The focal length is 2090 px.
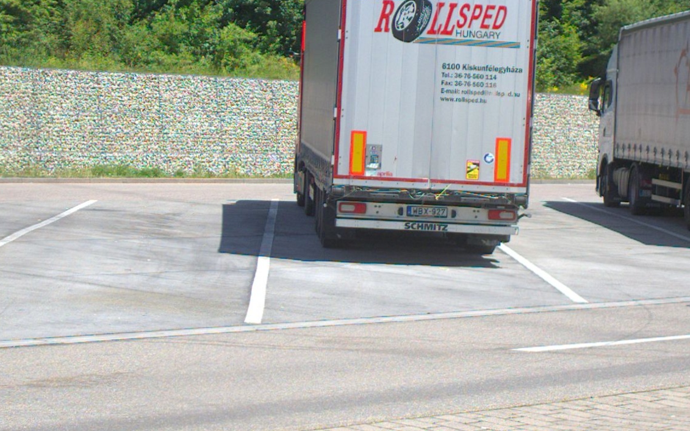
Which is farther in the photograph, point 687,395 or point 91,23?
point 91,23

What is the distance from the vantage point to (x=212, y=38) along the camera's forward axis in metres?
57.6

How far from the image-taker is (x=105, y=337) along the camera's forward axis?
686 inches

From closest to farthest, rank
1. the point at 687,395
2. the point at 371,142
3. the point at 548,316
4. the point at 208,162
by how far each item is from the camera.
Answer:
the point at 687,395 < the point at 548,316 < the point at 371,142 < the point at 208,162

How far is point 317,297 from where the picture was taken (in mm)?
21808

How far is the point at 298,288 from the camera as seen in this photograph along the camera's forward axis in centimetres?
2275

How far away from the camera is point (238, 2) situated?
2294 inches

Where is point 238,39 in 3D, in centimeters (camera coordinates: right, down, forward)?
(-297, -488, 5822)

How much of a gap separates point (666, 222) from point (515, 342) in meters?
22.4

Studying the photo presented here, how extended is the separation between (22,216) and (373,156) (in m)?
8.81

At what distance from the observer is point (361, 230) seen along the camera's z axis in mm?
29073

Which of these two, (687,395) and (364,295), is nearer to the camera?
(687,395)

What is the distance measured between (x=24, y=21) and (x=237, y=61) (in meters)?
7.73

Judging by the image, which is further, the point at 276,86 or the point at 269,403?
the point at 276,86

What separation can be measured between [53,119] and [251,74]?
8348 millimetres

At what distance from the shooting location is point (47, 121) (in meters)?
50.0

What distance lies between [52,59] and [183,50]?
5.19 m

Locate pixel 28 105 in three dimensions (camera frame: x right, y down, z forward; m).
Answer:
(-7.55, -2.61, 49.65)

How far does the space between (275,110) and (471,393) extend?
42683 millimetres

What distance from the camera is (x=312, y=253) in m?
27.9

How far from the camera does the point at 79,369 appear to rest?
1448 centimetres

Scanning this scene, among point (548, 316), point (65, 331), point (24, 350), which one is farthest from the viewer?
point (548, 316)

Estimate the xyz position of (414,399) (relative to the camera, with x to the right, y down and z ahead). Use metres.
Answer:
(0.43, 1.13, 12.92)
